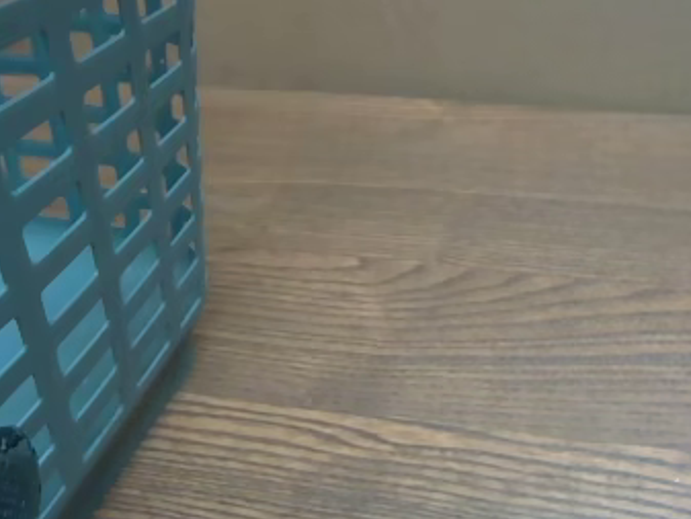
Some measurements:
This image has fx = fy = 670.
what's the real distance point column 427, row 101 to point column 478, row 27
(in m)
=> Just about 0.079 metres.
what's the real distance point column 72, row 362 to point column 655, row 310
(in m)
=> Just about 0.295 metres.
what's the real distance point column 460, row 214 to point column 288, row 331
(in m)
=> Just about 0.155 metres.
